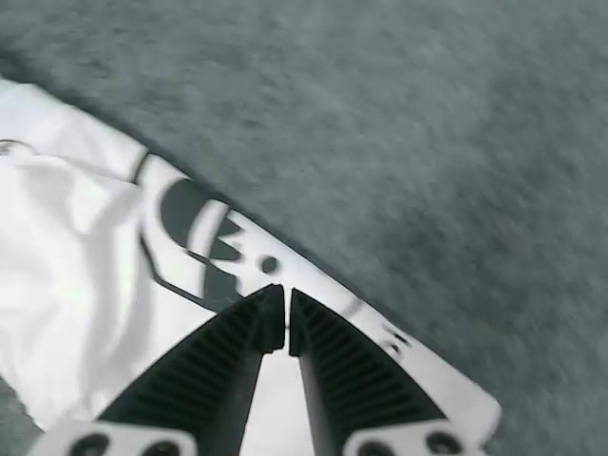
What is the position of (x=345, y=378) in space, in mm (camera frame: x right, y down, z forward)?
(7, 33, 93)

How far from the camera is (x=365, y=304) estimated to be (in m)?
0.228

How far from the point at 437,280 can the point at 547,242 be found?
6.9 cm

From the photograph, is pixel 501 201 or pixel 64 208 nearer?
pixel 64 208

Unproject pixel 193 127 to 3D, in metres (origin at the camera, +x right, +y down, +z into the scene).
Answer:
(-0.060, -0.050, 0.215)

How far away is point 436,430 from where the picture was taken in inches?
2.96

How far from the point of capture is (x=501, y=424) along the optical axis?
251mm

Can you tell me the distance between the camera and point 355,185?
0.751ft

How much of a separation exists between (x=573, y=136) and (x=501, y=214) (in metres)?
0.062

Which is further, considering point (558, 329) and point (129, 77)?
point (558, 329)

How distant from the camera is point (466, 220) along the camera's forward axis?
0.240 metres

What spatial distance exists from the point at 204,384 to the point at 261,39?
180 millimetres

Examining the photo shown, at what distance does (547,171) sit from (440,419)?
209 mm

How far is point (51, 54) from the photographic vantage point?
0.203m

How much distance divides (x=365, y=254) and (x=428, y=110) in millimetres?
85

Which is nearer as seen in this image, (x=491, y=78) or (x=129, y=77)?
(x=129, y=77)

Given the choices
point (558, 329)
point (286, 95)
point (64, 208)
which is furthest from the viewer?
point (558, 329)

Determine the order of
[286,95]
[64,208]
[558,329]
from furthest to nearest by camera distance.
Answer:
[558,329] → [286,95] → [64,208]

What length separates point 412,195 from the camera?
234 mm

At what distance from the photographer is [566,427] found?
257 millimetres

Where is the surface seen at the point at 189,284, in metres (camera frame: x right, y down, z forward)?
(-0.062, 0.028, 0.215)

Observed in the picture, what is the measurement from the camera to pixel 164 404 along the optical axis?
0.083 metres

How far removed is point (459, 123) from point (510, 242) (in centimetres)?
7.4
